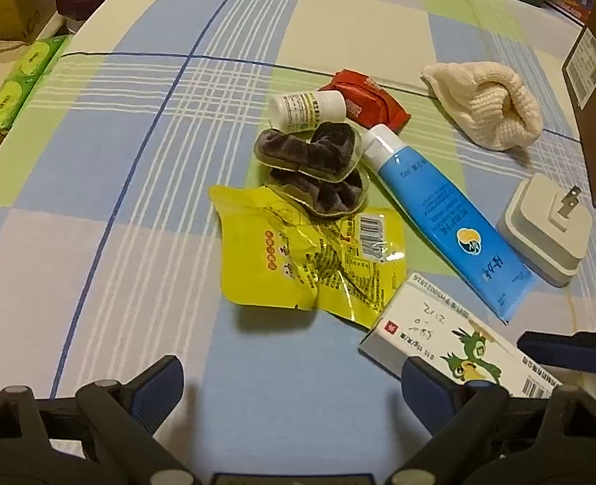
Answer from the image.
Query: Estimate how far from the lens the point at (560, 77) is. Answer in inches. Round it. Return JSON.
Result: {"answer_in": 16}
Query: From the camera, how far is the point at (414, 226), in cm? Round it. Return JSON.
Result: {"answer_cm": 25}
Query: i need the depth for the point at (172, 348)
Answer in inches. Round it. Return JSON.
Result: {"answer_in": 7}
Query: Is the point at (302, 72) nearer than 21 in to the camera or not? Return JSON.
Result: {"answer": true}
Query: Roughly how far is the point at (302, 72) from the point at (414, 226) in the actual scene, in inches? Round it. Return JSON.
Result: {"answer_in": 6}
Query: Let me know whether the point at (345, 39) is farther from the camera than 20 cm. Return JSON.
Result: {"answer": true}
